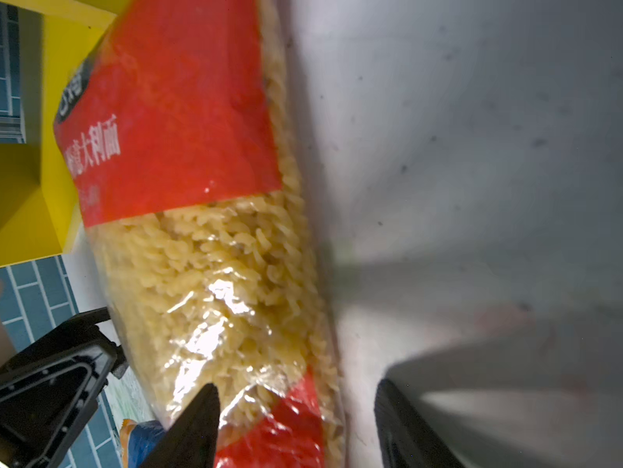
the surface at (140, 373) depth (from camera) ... 118 millimetres
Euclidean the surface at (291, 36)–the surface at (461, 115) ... 60 millimetres
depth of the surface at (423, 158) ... 75 millimetres
